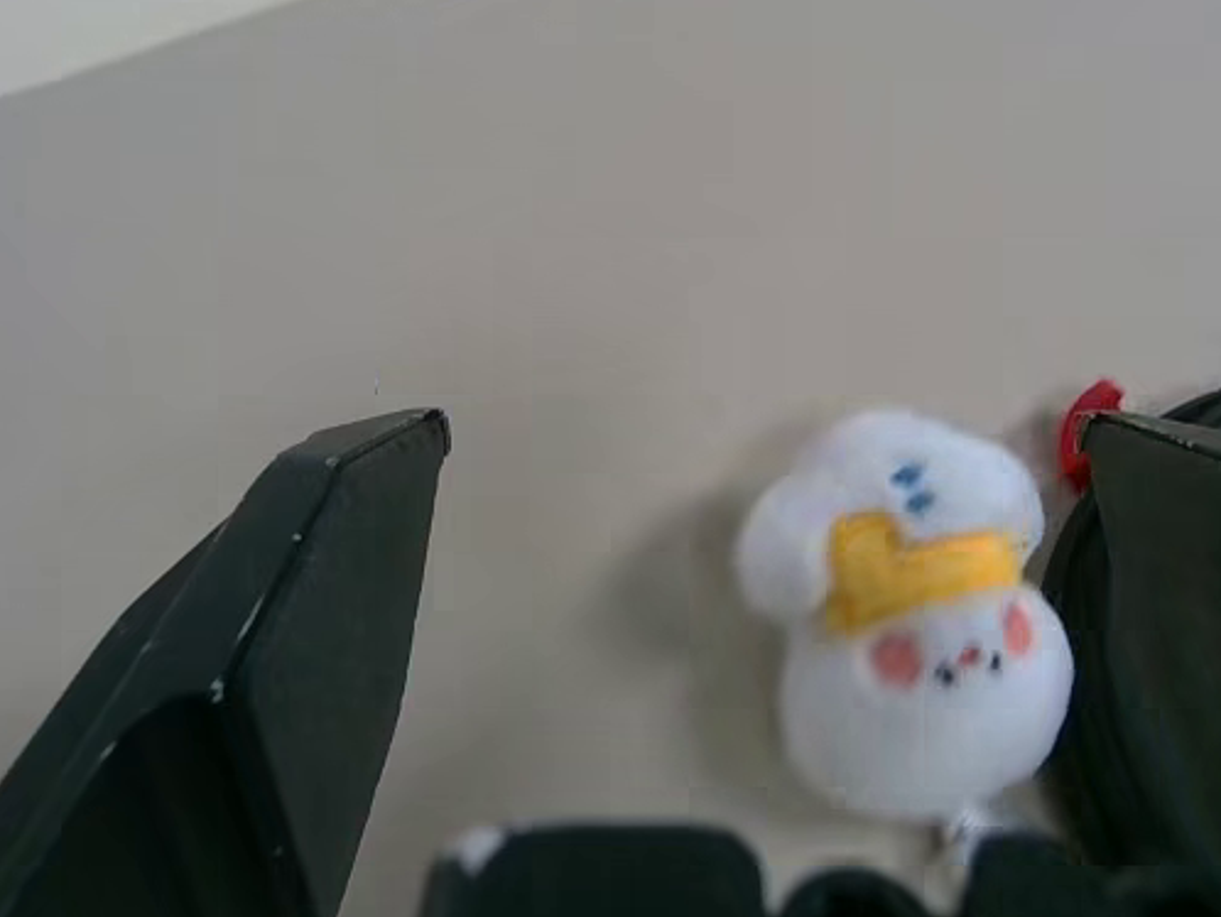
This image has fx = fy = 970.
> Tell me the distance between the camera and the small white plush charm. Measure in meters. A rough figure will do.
roughly 0.17 m
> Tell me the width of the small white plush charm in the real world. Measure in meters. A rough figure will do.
roughly 0.05 m
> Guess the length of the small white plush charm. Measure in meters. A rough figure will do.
roughly 0.08 m
